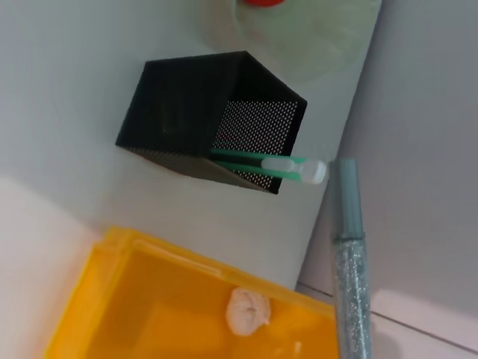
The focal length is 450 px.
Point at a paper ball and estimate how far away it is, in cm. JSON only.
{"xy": [248, 311], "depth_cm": 42.8}
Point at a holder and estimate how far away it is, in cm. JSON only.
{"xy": [202, 119], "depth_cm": 27.8}
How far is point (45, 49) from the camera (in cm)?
29.9
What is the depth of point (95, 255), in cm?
30.7
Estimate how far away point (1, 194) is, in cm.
29.1
